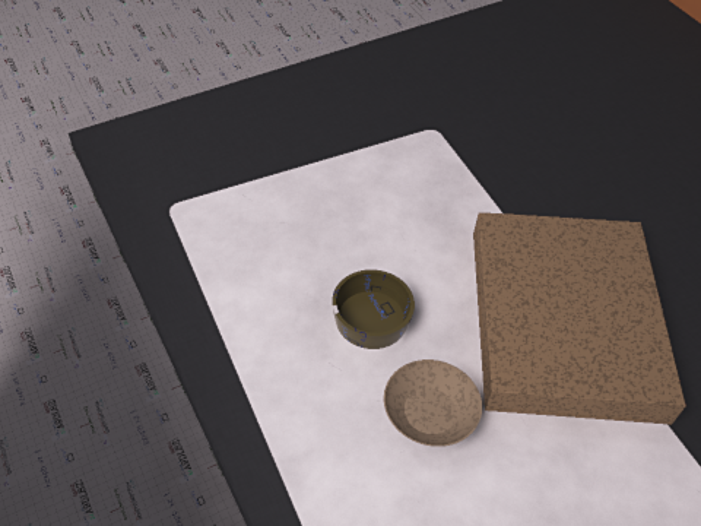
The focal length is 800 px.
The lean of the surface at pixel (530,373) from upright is 90°.
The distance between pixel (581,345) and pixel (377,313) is 0.195 metres.
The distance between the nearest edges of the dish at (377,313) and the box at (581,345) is 0.067 metres.
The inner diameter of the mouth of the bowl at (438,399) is 0.085 metres.
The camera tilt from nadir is 39°.
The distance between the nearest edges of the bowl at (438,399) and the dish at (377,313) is 0.032 metres.
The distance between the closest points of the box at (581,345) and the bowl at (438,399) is 0.007 metres.
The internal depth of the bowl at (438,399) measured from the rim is 0.017 metres.
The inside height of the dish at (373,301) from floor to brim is 0.027 metres.
